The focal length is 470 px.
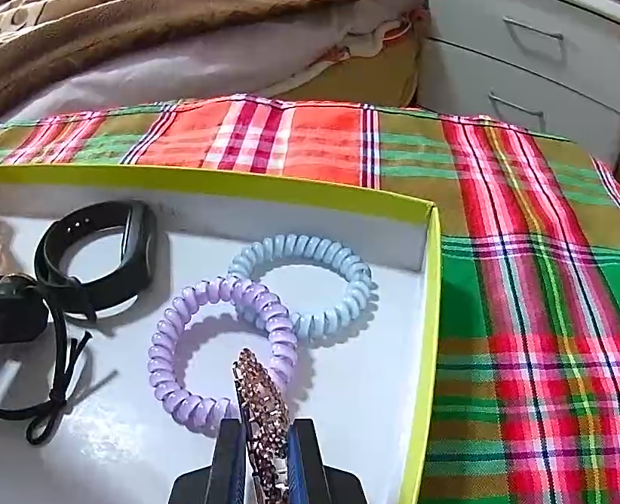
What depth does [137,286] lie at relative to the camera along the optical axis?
17.3cm

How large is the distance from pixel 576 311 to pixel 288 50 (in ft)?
1.80

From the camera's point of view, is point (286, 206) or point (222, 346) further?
point (286, 206)

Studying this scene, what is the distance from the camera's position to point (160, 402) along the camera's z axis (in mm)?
144

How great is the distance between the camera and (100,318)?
0.17 metres

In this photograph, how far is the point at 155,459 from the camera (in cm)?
12.8

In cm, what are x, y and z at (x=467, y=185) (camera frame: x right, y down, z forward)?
(8.3, -3.7, 23.6)

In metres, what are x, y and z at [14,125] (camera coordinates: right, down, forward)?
(-0.232, -0.111, 0.312)

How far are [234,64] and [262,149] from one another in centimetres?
36.0

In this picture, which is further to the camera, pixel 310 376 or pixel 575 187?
pixel 575 187

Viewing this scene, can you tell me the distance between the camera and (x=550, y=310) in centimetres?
17.5

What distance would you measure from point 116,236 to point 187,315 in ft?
0.24

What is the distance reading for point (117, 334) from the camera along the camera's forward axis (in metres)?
0.16

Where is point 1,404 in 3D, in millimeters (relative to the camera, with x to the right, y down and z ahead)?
(-115, 54, 138)

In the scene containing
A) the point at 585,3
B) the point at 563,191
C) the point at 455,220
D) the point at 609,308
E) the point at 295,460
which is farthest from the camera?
the point at 585,3

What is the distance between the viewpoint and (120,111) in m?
0.31

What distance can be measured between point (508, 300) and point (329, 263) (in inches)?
3.01

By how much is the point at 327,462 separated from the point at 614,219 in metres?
0.21

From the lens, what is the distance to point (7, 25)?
0.81m

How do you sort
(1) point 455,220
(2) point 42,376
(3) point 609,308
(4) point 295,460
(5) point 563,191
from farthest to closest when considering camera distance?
1. (5) point 563,191
2. (1) point 455,220
3. (3) point 609,308
4. (2) point 42,376
5. (4) point 295,460

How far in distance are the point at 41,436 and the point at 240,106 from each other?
226mm

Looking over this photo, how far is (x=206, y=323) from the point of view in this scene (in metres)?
0.17

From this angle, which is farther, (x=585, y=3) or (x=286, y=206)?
(x=585, y=3)
